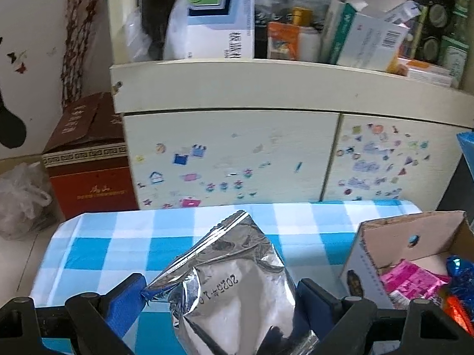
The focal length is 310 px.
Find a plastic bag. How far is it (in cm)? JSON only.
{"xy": [22, 202], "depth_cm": 64.7}
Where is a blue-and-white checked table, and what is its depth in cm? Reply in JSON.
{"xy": [131, 244], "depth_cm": 37.8}
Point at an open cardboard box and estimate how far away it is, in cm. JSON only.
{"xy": [416, 236], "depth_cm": 31.9}
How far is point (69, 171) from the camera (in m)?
0.557
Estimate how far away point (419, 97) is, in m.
0.339
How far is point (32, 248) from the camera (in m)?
0.710
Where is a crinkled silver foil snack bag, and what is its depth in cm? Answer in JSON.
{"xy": [232, 298], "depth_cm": 12.7}
